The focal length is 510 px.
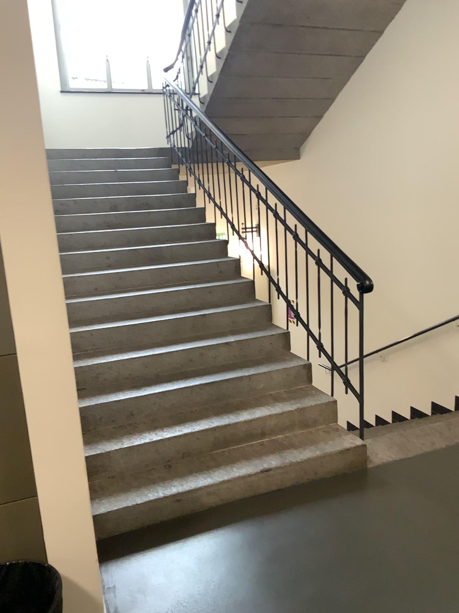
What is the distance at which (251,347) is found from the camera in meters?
3.58

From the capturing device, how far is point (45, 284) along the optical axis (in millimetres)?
1582

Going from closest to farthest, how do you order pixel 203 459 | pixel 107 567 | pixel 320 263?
pixel 107 567
pixel 203 459
pixel 320 263

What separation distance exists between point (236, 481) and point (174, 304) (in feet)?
5.27

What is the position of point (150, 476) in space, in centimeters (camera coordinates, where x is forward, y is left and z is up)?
(265, 41, -92)

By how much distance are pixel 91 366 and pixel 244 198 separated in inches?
80.7

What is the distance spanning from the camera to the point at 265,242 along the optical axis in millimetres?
4070

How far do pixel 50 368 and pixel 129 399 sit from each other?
58.2 inches

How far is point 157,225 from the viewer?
4.81 meters

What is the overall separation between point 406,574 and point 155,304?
2.45m

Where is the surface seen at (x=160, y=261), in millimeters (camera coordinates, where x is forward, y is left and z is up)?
(4352, 585, 331)

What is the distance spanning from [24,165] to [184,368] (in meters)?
2.03

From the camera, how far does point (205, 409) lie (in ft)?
10.1

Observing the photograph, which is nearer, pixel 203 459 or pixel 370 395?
pixel 203 459

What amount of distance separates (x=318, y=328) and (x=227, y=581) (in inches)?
69.5

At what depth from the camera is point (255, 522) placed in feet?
8.06

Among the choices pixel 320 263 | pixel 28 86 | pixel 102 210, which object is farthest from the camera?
pixel 102 210

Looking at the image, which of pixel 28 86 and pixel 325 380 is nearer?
pixel 28 86

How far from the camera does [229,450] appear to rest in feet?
9.45

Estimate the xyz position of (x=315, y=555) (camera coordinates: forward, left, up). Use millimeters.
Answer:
(2203, -378, -1107)

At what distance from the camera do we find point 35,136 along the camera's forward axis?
4.95 feet

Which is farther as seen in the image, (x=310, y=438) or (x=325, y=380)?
(x=325, y=380)

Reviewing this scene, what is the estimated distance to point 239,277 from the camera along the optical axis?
433 centimetres
